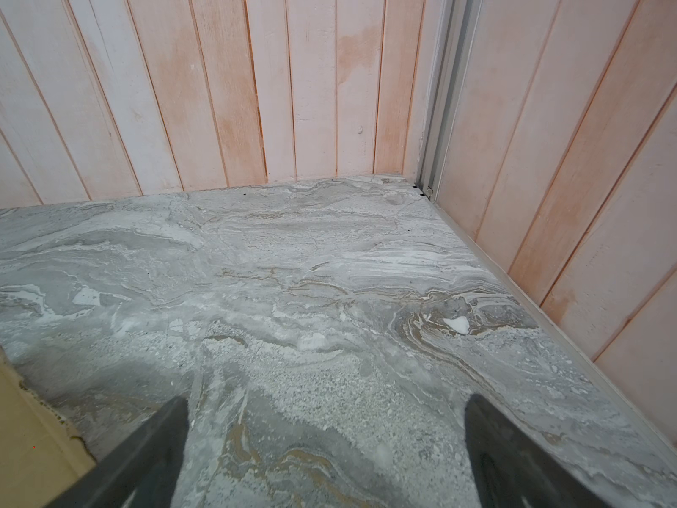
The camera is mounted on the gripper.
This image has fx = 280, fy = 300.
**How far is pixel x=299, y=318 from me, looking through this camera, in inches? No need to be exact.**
About 10in.

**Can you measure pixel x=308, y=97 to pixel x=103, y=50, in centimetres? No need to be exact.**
About 27cm.

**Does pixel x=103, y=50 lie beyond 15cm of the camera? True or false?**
True.

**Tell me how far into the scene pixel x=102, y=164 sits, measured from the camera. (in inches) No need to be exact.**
About 16in.

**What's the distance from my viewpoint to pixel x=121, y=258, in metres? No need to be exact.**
About 0.32m.

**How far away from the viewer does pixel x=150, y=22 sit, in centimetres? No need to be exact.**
About 34cm.

